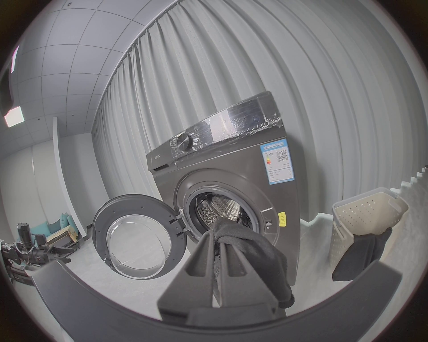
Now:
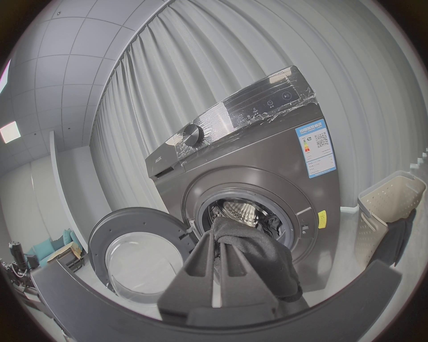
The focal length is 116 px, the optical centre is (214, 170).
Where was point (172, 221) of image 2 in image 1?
[165, 208]
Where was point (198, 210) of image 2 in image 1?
[186, 200]
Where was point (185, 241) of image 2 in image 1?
[174, 225]
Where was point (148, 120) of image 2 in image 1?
[150, 114]
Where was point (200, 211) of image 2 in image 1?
[188, 201]
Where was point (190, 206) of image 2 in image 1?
[180, 197]
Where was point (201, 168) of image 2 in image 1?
[190, 167]
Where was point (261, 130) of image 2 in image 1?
[234, 144]
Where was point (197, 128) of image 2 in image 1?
[188, 137]
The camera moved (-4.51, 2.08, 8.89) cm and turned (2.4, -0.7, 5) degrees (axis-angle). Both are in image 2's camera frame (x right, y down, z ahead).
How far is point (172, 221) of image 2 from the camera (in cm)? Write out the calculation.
Same point in image 1: (165, 208)
Lens distortion: too large to triangulate
Depth ≈ 39.0 cm
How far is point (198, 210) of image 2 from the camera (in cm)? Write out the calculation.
Same point in image 1: (186, 200)
Lens distortion: small
Without the rotation = (186, 200) rotated by (-2.4, 0.7, -5) degrees = (190, 207)
Shift in x = 190 - 198 = -8 px, too small to triangulate
Depth ≈ 38.9 cm
